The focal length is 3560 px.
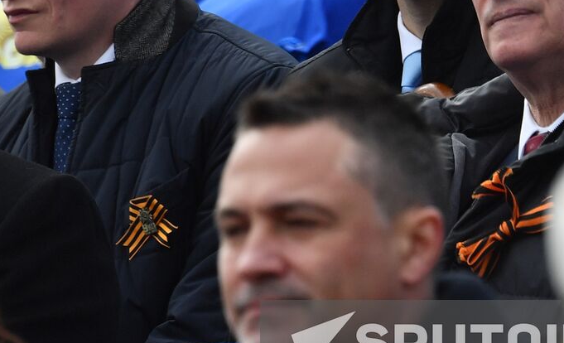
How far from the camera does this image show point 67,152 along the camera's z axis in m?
9.43

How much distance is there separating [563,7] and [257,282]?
2.37m

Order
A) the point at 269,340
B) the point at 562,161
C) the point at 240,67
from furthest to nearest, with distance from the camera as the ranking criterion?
the point at 240,67 → the point at 562,161 → the point at 269,340

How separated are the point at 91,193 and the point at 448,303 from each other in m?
3.13

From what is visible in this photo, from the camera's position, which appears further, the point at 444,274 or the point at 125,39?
the point at 125,39

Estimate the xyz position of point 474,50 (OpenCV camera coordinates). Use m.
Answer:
(0.51, -0.32, 9.36)

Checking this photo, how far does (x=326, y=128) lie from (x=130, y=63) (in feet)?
11.9

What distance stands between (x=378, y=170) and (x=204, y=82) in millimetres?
3401

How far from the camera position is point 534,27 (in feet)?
25.9

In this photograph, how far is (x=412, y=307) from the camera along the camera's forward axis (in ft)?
19.5

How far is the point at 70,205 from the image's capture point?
781 cm

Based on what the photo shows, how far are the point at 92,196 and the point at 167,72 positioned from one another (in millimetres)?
874

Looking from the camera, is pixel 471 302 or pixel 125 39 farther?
pixel 125 39

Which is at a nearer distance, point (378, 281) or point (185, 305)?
point (378, 281)

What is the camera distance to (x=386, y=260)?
5839 mm

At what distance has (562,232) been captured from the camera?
4415 millimetres

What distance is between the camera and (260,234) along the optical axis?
5.74 metres

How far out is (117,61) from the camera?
9.53 metres

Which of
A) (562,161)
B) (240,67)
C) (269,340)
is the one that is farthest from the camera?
(240,67)

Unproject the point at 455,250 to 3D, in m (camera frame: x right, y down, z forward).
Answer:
(0.37, 0.17, 7.51)

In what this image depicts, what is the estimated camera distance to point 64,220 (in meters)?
7.77

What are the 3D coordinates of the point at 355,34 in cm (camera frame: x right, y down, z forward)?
(20, -38, 976)

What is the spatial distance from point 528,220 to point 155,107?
2.26 metres
